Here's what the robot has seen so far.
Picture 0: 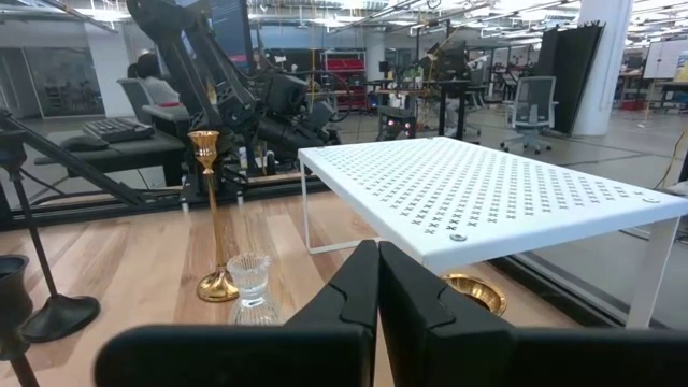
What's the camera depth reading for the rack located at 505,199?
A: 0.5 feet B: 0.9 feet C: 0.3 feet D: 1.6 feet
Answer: B
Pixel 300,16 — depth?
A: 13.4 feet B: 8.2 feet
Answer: A
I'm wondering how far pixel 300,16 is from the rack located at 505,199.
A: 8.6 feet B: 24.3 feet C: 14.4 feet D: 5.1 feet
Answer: C
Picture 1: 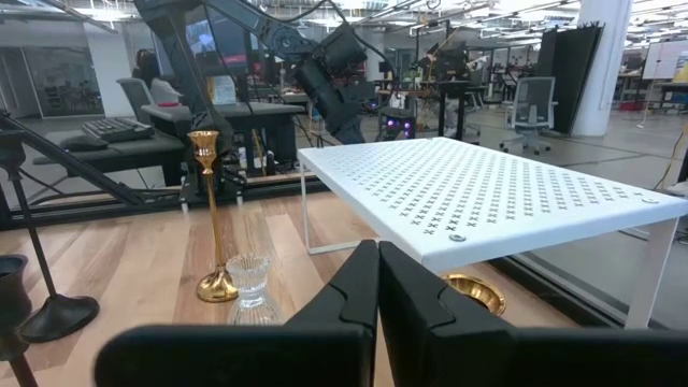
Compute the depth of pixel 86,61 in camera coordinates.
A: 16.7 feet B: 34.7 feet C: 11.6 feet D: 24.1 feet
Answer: C
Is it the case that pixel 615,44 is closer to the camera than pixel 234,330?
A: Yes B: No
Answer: B
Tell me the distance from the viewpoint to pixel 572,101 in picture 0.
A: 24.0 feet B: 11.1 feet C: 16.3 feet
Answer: C
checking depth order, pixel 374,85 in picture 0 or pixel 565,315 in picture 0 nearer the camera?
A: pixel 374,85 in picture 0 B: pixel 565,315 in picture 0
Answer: B
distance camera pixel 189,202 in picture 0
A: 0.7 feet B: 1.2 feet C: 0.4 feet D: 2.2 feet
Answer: D
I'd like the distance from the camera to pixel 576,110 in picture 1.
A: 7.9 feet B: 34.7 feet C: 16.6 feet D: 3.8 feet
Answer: C
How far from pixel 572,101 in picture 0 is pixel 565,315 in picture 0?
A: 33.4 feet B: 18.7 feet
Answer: B
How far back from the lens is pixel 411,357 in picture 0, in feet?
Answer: 0.2 feet
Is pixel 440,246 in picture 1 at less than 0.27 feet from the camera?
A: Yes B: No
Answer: B
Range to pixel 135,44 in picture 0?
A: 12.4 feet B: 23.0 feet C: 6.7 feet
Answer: A
